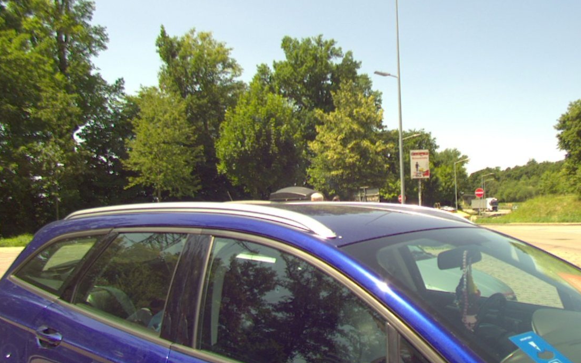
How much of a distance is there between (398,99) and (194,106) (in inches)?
873

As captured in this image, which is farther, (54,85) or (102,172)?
(102,172)

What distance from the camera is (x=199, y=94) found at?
4826cm

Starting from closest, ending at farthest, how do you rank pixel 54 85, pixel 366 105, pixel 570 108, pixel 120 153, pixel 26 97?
pixel 366 105 < pixel 26 97 < pixel 54 85 < pixel 120 153 < pixel 570 108

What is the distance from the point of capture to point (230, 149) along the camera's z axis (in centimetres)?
3505

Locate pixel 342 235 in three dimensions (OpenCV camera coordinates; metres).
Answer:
(0.25, 0.25, 2.50)

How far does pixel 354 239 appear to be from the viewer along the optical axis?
248cm

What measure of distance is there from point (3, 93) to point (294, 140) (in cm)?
1704

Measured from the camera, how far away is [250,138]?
34.9 meters

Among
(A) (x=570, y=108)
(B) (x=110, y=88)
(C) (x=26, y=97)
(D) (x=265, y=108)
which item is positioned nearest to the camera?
(C) (x=26, y=97)

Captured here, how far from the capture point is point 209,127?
52.7 metres

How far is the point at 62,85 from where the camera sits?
32.9 meters

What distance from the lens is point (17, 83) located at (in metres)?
30.8

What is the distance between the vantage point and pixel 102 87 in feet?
145

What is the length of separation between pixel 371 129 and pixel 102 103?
25.5 metres

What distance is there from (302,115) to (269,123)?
3375cm

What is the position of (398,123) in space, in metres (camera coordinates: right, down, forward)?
(5.61, -2.90, 26.93)

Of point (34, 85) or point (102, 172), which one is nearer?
point (34, 85)

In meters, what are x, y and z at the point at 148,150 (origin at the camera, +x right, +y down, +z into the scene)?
(-8.67, -1.88, 33.25)

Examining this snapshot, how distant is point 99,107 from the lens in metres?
41.6

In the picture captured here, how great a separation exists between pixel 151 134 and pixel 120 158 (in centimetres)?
865

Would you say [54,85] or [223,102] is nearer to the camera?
[54,85]

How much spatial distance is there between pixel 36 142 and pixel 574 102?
45.7m
